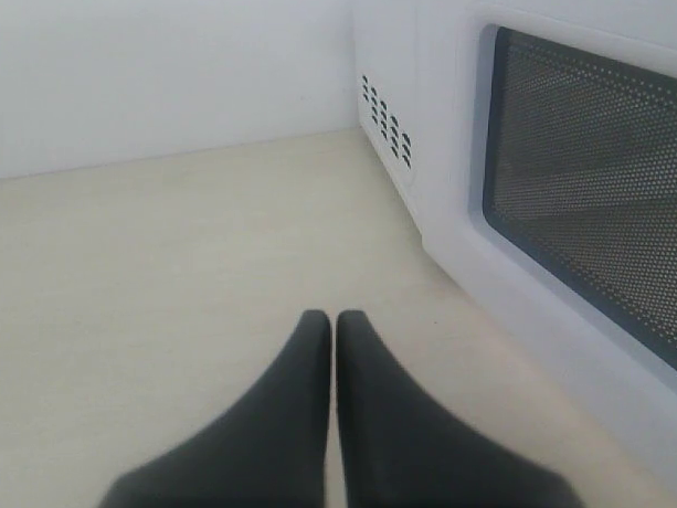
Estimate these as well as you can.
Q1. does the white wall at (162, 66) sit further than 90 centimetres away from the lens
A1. No

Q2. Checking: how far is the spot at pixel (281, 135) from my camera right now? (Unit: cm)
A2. Somewhere near 66.7 centimetres.

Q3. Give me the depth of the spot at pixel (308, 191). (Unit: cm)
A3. That's 56.3 centimetres.

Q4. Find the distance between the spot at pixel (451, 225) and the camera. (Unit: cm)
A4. Estimated at 39.7 centimetres.

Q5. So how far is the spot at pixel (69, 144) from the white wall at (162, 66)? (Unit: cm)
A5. Looks like 14.5 centimetres.

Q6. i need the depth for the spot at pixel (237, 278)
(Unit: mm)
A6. About 451 millimetres.

